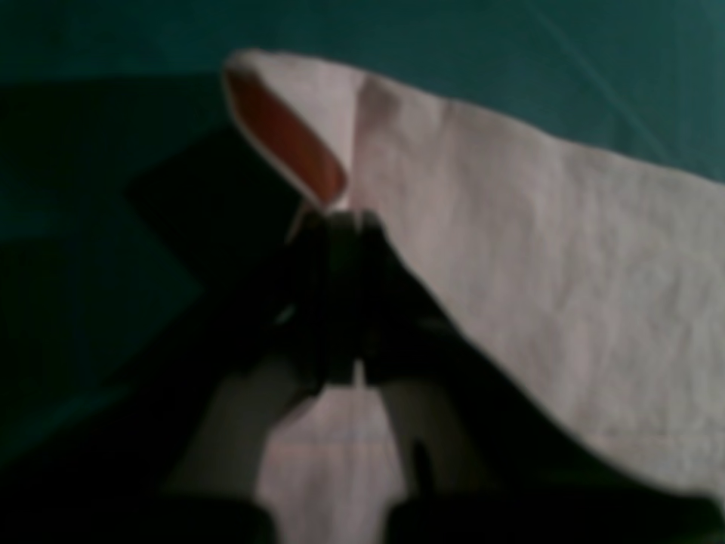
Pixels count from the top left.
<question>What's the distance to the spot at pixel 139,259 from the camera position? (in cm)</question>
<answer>~11.6 cm</answer>
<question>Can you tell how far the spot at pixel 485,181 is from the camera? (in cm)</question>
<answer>~15.9 cm</answer>
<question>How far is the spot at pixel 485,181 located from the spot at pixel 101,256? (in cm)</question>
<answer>~13.2 cm</answer>
